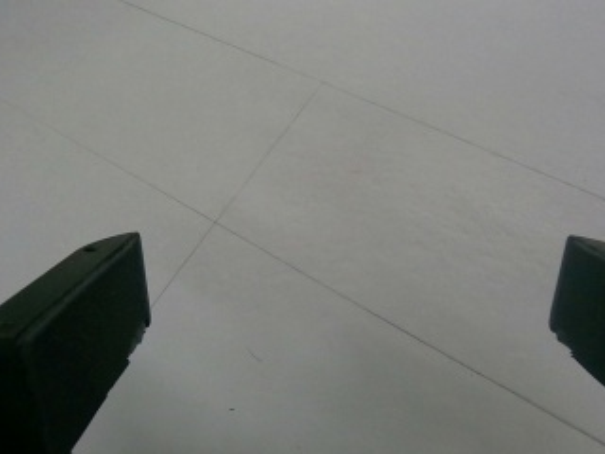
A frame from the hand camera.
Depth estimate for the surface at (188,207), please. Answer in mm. Approximately 189 millimeters.
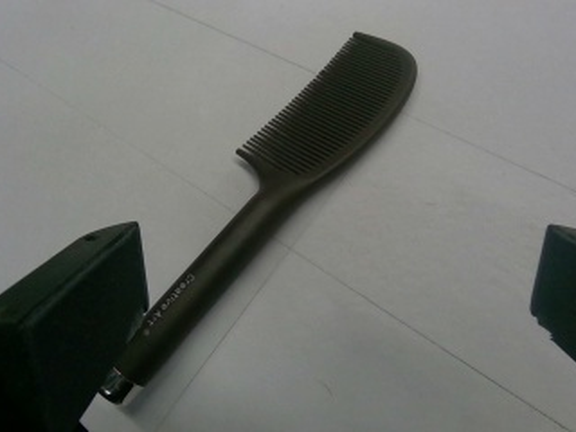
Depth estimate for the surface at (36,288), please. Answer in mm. Approximately 64 millimeters.
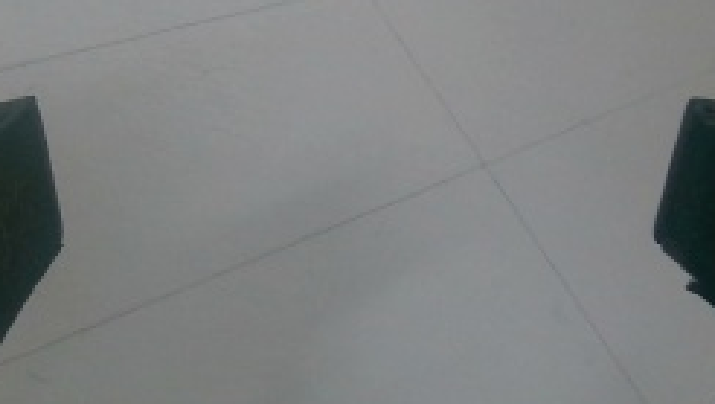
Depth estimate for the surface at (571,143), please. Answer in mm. Approximately 252 millimeters.
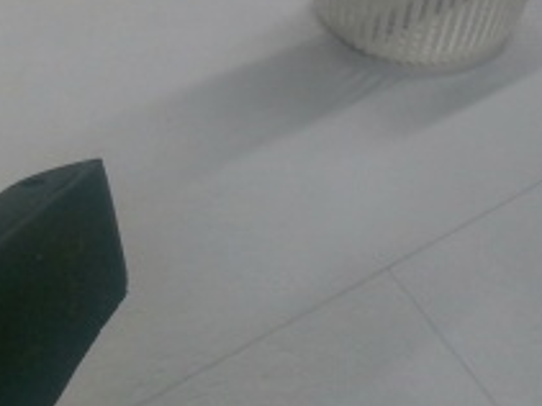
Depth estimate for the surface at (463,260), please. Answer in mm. Approximately 229 millimeters.
